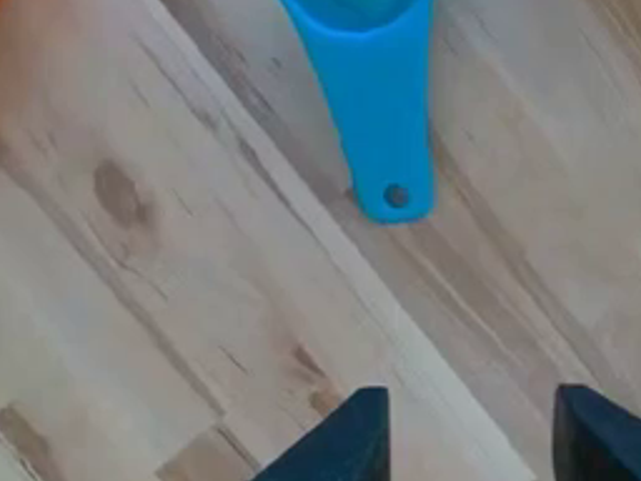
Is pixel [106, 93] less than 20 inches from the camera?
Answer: Yep.
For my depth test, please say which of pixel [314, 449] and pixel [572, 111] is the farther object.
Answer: Pixel [572, 111].
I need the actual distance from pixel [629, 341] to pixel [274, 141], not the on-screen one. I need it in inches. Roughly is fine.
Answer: 7 inches.
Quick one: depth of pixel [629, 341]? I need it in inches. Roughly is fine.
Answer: 13 inches.
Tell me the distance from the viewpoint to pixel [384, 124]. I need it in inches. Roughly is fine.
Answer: 12 inches.
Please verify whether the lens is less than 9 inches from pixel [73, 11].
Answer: Nope.
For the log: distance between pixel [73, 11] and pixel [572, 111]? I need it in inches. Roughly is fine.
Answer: 8 inches.
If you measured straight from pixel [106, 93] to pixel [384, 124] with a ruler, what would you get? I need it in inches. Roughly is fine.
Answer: 5 inches.
